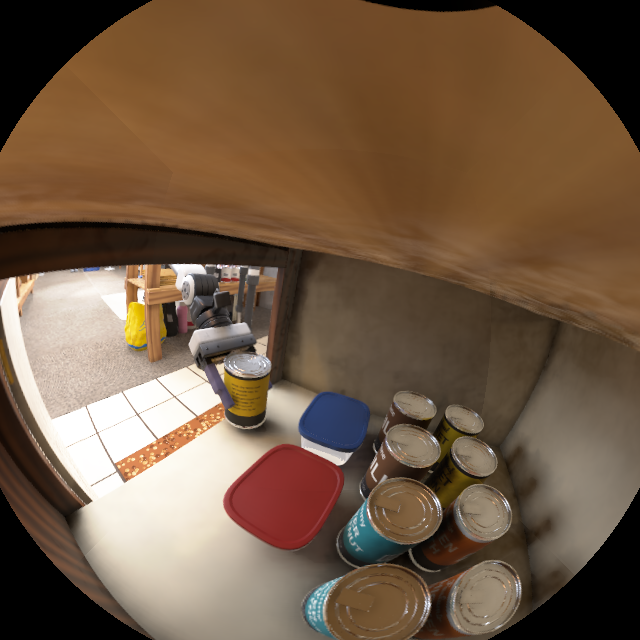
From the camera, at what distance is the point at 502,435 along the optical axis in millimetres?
321

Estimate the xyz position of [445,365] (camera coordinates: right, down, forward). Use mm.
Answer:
(241, 87, 365)

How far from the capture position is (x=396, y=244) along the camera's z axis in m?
0.106

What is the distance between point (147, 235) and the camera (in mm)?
152

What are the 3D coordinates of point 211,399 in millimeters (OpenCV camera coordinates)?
(-527, 386, 920)

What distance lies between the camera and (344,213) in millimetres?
68

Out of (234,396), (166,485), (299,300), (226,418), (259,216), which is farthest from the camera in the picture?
(299,300)

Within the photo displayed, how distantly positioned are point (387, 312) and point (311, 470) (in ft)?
0.973

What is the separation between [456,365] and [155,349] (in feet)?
4.672

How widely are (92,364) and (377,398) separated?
59.41 inches

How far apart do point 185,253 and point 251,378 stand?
188 mm

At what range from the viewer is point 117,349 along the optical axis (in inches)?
39.41

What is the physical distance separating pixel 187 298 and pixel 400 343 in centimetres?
41.4

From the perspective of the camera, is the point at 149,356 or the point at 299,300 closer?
the point at 299,300

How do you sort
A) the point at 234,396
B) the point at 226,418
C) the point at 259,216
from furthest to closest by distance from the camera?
the point at 226,418 → the point at 234,396 → the point at 259,216

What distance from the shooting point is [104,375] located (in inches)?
29.22

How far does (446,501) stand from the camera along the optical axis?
182 mm

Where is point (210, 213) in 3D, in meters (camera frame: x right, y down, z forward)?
(-0.060, -0.058, 0.099)

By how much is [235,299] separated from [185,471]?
196.0 cm

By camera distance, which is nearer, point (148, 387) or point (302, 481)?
point (302, 481)

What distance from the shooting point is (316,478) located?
207 mm

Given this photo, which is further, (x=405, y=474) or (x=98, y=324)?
(x=98, y=324)

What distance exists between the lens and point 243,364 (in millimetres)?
319
